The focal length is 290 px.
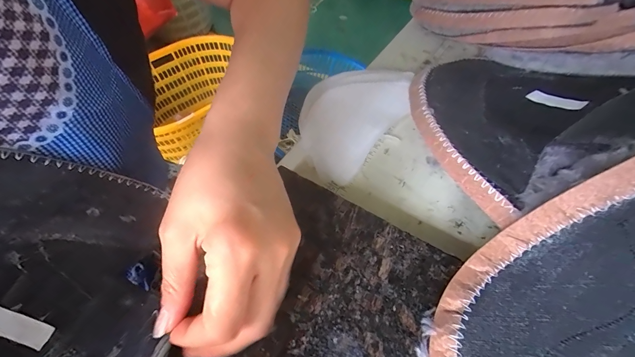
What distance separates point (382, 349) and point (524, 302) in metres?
0.088

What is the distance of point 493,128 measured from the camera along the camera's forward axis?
237 mm

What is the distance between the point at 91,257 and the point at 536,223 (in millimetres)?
287

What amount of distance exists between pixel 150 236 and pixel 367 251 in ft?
0.539

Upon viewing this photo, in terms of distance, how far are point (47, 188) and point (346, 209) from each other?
19.9cm

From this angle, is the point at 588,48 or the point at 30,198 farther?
the point at 588,48

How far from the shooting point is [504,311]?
171 mm

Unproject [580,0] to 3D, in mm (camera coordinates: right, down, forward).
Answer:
(229, -155, 255)

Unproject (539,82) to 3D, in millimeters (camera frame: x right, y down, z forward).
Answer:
(203, -88, 267)

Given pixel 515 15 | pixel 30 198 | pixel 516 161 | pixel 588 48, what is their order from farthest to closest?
pixel 515 15 → pixel 588 48 → pixel 516 161 → pixel 30 198

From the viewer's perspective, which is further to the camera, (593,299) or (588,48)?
(588,48)

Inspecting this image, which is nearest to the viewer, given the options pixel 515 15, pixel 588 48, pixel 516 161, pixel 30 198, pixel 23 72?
pixel 23 72

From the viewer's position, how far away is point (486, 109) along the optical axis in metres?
0.260

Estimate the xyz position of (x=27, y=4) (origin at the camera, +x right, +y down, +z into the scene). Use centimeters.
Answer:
(-14.6, -8.8, 14.7)

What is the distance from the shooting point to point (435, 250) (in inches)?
8.47

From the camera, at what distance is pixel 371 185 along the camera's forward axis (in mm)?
278

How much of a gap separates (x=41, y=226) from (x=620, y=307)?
12.92 inches

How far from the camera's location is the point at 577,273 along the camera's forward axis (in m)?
0.160

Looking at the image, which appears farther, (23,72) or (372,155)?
(372,155)

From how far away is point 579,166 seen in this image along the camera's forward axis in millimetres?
175

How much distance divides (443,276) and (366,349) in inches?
2.87

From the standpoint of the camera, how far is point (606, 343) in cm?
14.8

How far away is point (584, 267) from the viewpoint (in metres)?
0.158
